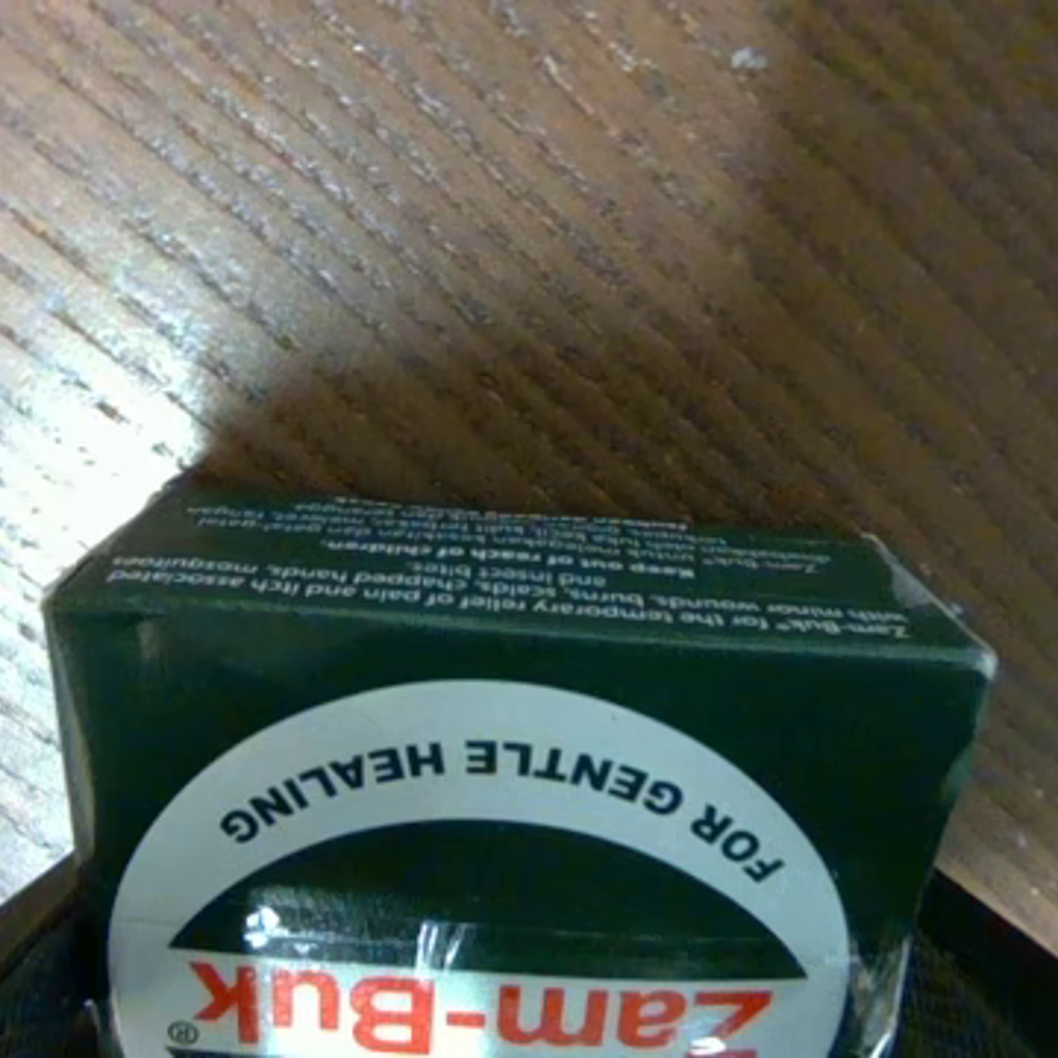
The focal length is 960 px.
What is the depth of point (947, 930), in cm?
6.9
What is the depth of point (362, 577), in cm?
6.8
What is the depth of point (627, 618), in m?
0.064
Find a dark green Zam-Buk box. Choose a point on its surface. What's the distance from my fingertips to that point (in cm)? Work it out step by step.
Where the fingertips would meet: pixel (448, 868), depth ~ 9.5 cm
Dark green Zam-Buk box: pixel (512, 706), depth ~ 6.3 cm
Ahead = object depth - fingertip depth = 6.3 - 9.5 = -3.2 cm
Right of the fingertips ~ 0.5 cm
Down from the fingertips ~ -2.2 cm
Total distance = sqrt(ahead**2 + right**2 + down**2) = sqrt((-3.2)**2 + 0.5**2 + (-2.2)**2) = 3.9 cm
